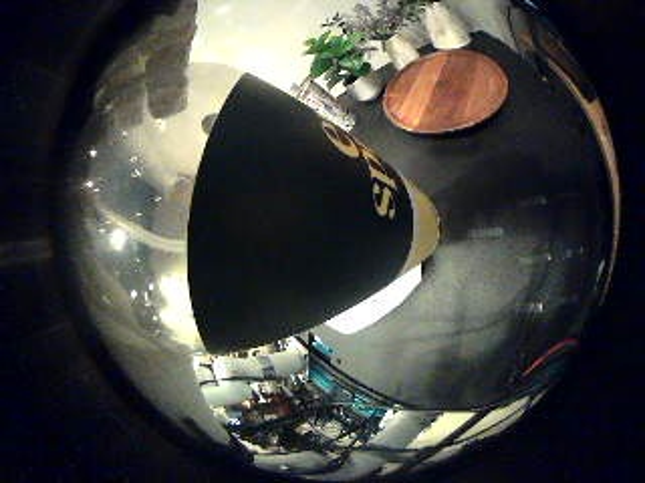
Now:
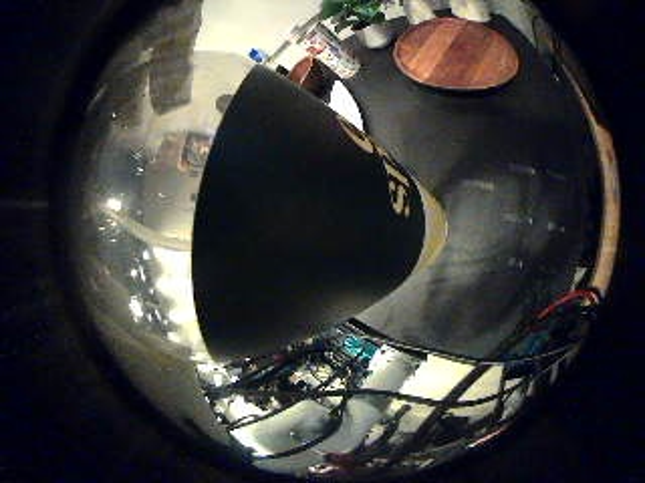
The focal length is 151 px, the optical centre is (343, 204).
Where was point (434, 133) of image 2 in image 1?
[430, 184]
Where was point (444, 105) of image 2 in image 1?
[437, 151]
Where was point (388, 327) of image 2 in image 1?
[395, 390]
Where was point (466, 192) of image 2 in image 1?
[472, 241]
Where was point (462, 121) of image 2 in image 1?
[458, 165]
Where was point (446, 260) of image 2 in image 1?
[456, 320]
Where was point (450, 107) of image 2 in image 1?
[444, 152]
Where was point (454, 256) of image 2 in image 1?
[465, 315]
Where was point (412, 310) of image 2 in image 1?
[421, 374]
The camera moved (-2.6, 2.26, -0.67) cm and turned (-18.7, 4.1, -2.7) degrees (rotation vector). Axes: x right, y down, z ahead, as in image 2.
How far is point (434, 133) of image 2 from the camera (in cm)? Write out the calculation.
Same point in image 1: (430, 184)
Lens distortion: too large to triangulate
Estimated depth ≈ 22.3 cm
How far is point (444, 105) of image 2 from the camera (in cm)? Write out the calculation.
Same point in image 1: (437, 151)
Lens distortion: too large to triangulate
Estimated depth ≈ 20.7 cm
